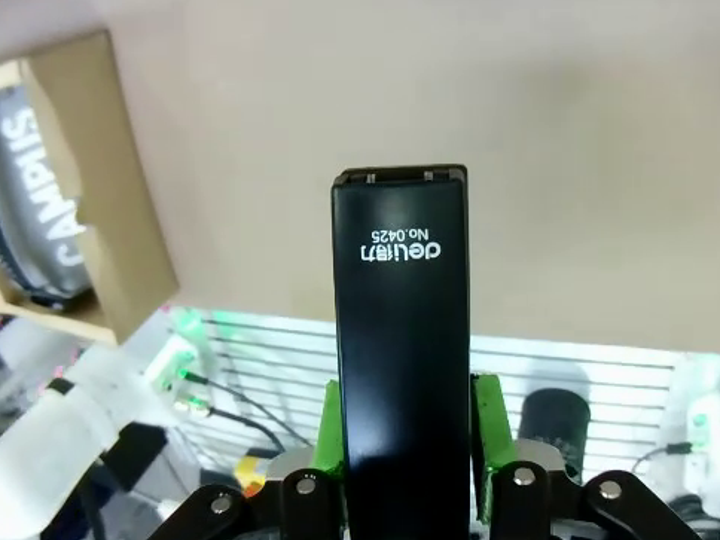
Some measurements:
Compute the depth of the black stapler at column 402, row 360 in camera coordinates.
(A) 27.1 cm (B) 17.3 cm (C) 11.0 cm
(C) 11.0 cm
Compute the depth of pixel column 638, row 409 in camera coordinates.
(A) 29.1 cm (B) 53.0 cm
(B) 53.0 cm
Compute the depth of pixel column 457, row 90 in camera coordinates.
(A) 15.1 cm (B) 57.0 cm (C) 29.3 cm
(C) 29.3 cm
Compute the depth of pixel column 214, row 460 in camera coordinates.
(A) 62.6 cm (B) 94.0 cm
(B) 94.0 cm
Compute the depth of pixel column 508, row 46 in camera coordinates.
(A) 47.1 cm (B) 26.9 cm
(B) 26.9 cm
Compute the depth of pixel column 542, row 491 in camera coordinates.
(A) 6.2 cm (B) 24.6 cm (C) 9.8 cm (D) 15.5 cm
(C) 9.8 cm
